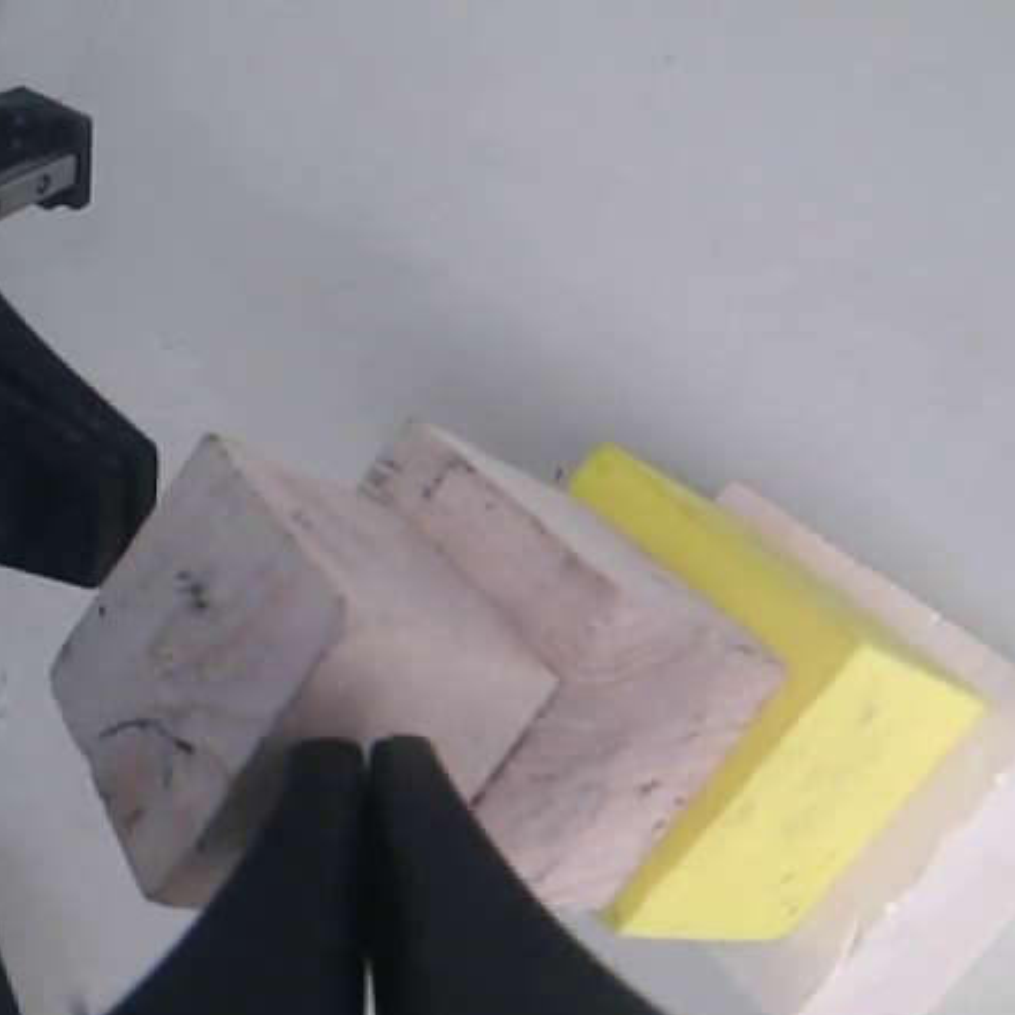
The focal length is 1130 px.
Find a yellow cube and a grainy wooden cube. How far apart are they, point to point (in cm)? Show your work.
Yellow cube: at (866, 714), depth ≈ 18.0 cm
Grainy wooden cube: at (277, 611), depth ≈ 12.2 cm
Gap across the image ≈ 9.1 cm
Depth gap = 18.0 − 12.2 = 5.8 cm
Distance = √(gap across the image² + depth gap²) = √(9.1² + 5.8²) = 10.8 cm
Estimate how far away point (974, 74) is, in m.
0.324
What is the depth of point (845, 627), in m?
0.170
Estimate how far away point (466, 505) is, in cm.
15.8
